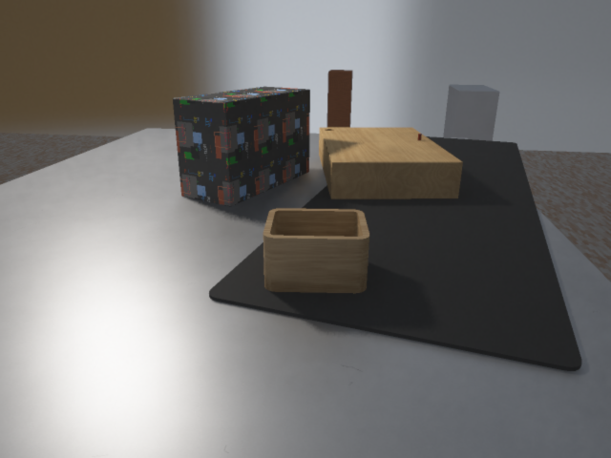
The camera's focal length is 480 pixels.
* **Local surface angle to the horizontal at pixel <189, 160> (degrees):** 90
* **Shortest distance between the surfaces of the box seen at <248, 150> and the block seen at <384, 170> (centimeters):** 2
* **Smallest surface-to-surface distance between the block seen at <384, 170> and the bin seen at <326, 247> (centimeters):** 15
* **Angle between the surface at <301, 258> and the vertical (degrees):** 0
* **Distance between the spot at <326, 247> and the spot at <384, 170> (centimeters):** 22
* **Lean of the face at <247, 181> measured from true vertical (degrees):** 0
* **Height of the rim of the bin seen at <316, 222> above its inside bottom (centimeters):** 3
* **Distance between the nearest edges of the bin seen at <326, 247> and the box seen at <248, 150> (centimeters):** 14
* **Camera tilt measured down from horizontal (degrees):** 22
